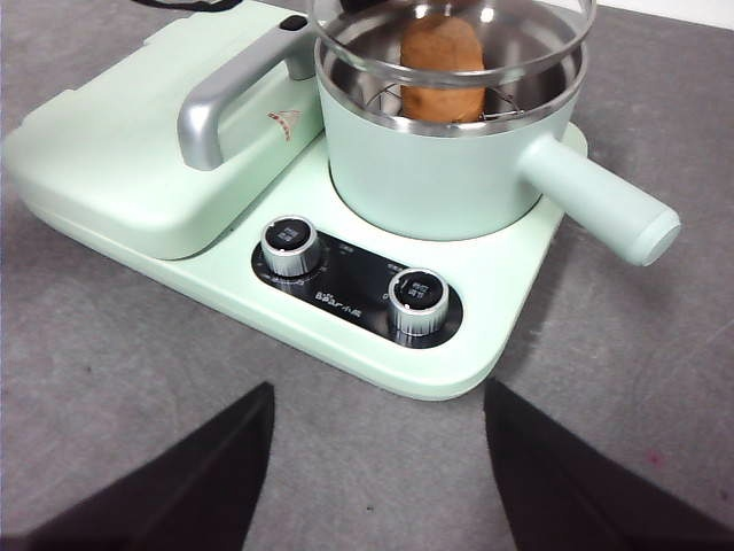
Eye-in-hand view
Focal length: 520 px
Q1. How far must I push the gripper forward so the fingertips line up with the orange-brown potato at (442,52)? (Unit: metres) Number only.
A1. 0.232

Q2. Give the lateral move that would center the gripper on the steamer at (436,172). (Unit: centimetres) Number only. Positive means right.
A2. 3.2

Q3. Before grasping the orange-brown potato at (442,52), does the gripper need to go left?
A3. No.

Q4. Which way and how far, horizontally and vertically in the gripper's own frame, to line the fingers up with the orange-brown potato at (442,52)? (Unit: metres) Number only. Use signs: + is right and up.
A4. 0.039, 0.083

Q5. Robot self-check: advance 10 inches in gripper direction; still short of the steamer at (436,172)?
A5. No.

